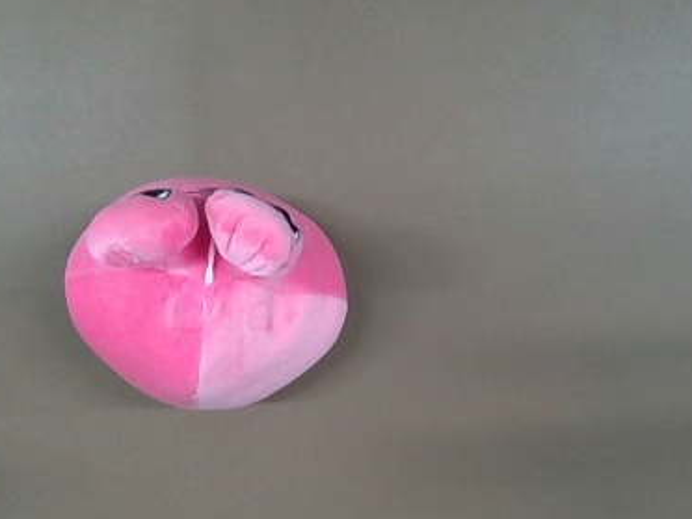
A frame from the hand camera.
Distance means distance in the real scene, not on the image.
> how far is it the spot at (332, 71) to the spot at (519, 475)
35.1 cm.
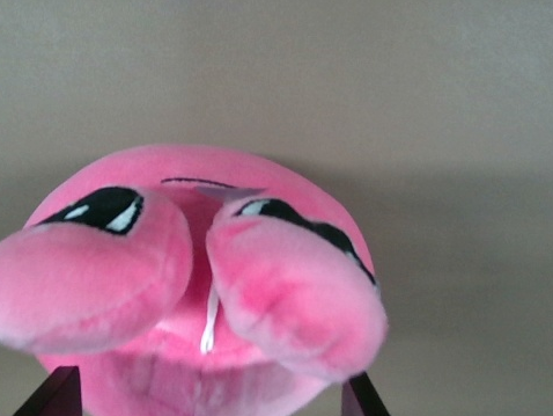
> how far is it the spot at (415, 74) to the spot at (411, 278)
13.1 cm.
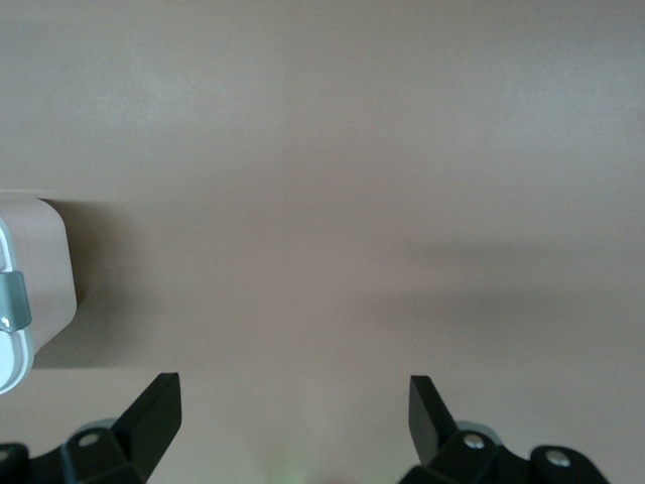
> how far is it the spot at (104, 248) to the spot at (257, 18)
38.0 cm.
